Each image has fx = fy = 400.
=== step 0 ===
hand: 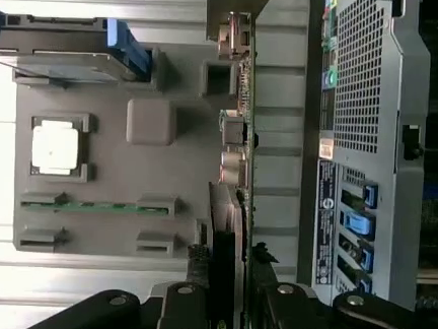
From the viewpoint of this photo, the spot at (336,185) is 37.6 cm away.
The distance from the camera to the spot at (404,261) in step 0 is 23.3 cm.
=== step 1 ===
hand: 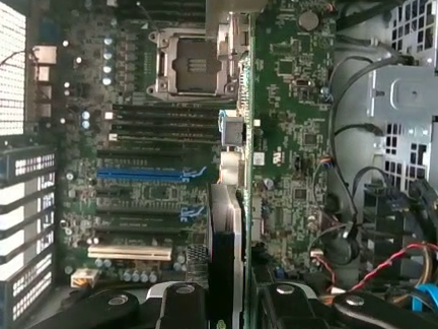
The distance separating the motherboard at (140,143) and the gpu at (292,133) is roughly 16.0 cm.
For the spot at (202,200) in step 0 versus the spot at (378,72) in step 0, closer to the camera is the spot at (378,72) in step 0.
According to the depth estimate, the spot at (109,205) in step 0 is 37.6 cm from the camera.
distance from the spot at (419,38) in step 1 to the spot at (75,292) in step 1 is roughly 42.0 cm
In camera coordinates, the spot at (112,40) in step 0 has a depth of 22.5 cm.
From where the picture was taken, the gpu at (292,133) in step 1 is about 42.0 cm away.
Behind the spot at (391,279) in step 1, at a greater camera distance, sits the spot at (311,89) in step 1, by 5.5 cm.
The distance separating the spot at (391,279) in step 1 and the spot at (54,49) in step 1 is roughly 37.8 cm.
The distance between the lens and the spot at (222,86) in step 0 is 37.7 cm.
